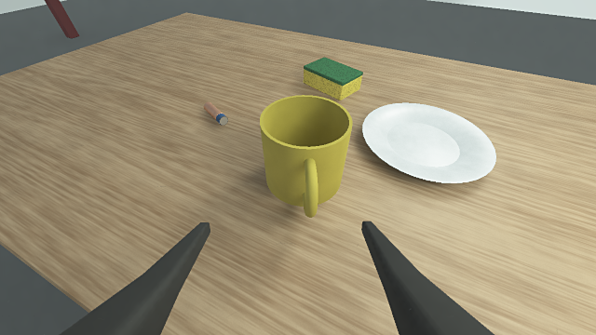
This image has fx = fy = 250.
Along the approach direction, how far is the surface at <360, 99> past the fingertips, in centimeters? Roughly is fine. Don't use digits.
Thirty-four centimetres
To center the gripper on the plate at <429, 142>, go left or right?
Right
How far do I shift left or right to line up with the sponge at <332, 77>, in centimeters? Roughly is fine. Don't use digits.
Right by six centimetres
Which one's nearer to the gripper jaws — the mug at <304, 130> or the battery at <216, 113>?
The mug
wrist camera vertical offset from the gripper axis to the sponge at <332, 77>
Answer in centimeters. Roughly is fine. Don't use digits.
Up by five centimetres
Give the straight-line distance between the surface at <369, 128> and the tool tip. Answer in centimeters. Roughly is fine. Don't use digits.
Twenty-six centimetres
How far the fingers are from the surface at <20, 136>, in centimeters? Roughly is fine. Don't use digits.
Forty-four centimetres
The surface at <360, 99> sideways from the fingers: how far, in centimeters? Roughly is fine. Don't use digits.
Right by eleven centimetres
